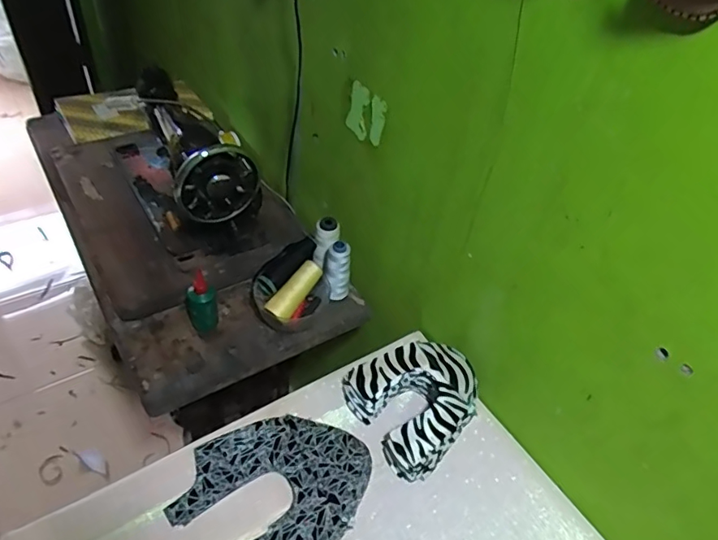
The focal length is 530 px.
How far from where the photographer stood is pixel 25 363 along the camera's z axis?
160.0 centimetres

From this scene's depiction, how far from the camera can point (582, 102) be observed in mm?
493

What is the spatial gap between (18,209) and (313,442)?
74.34 inches

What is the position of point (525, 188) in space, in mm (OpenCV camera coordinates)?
(187, -92, 592)

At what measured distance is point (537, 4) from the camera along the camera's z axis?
0.495 metres

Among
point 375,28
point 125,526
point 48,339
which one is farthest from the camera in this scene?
point 48,339

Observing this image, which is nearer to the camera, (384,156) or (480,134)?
(480,134)

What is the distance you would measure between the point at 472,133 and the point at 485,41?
0.104 meters

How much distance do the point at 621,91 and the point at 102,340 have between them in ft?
5.216

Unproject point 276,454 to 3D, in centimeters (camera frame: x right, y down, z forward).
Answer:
(-10.7, 23.8, 68.0)

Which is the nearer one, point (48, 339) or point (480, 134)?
point (480, 134)

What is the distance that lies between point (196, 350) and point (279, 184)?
1.396 feet

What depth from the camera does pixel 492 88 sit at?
582 millimetres

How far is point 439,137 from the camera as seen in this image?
69.2 cm

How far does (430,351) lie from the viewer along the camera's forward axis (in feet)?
2.507

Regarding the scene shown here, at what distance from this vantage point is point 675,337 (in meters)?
0.500

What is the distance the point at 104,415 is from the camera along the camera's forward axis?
4.969 feet

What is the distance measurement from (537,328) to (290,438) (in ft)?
1.141

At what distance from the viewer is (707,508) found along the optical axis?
0.528 meters

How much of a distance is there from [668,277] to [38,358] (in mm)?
1706

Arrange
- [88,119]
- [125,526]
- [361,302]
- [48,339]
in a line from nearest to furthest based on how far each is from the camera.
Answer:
1. [125,526]
2. [361,302]
3. [88,119]
4. [48,339]

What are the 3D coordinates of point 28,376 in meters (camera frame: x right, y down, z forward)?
(-0.989, 0.319, 1.570)

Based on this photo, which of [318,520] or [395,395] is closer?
[318,520]
